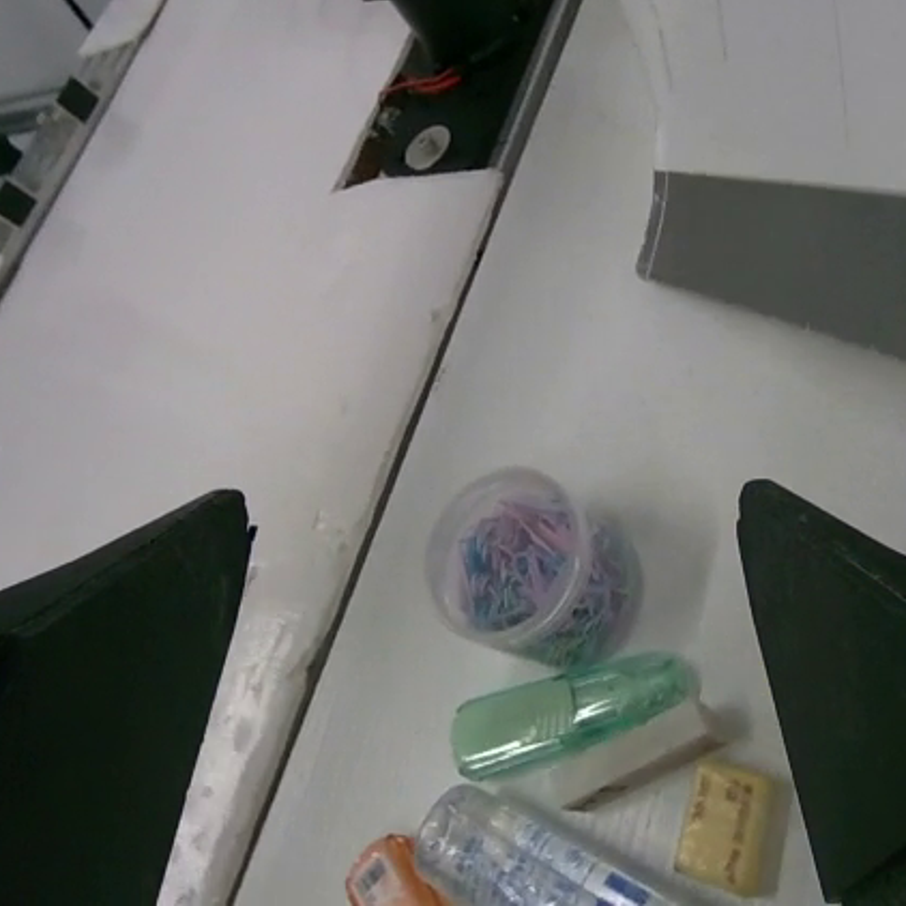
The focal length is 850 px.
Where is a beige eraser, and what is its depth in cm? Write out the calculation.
Location: (728, 804)
Opposite edges: (685, 819), (763, 835)
Size in pixels = sqrt((763 - 685)^2 + (835 - 819)^2) = 80 px
Physical size: about 2.2 cm
Depth = focal length * physical size / size in pixels = 850 * 2.2 / 80 = 23.4 cm
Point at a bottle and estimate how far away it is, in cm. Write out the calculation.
Location: (529, 724)
Opposite edges: (454, 749), (694, 676)
Size in pixels = sqrt((694 - 454)^2 + (749 - 676)^2) = 251 px
Physical size: about 8.8 cm
Depth = focal length * physical size / size in pixels = 850 * 8.8 / 251 = 29.8 cm
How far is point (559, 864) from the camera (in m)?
0.255
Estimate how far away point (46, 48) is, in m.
1.269
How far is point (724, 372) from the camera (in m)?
0.322
